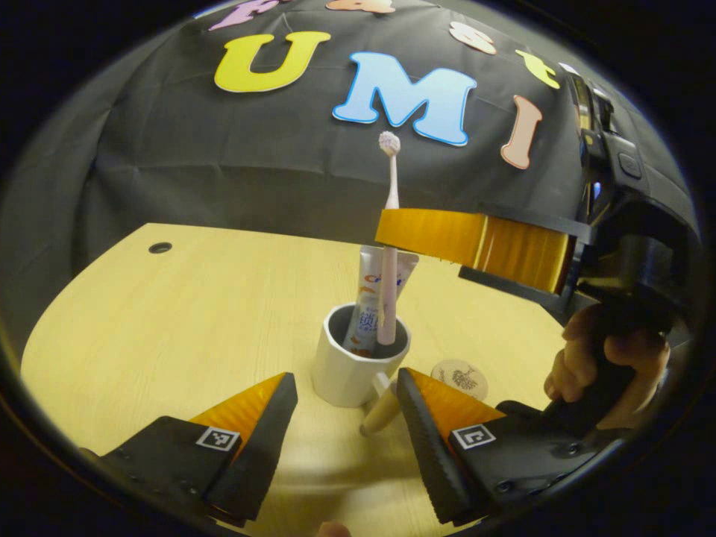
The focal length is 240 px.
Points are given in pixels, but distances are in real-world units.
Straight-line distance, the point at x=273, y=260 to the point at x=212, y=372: 33.1 centimeters.
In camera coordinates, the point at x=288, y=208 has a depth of 64.8 centimeters.
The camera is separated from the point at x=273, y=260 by 51.3 centimeters.
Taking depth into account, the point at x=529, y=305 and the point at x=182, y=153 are 122.1 centimeters apart.
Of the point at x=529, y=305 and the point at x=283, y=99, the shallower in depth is the point at x=283, y=99.
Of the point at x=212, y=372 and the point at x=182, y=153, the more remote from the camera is the point at x=182, y=153.
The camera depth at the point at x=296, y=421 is 20.4 centimeters.
